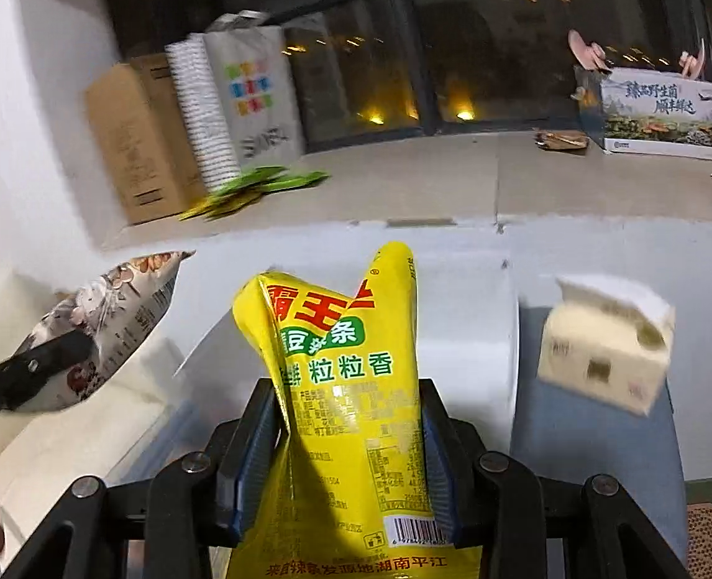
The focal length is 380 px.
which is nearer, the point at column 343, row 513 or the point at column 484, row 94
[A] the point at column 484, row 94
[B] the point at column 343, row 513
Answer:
[B] the point at column 343, row 513
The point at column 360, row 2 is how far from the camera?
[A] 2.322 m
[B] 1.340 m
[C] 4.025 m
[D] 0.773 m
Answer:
[D] 0.773 m
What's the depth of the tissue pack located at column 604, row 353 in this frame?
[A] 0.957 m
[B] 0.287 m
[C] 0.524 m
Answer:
[B] 0.287 m
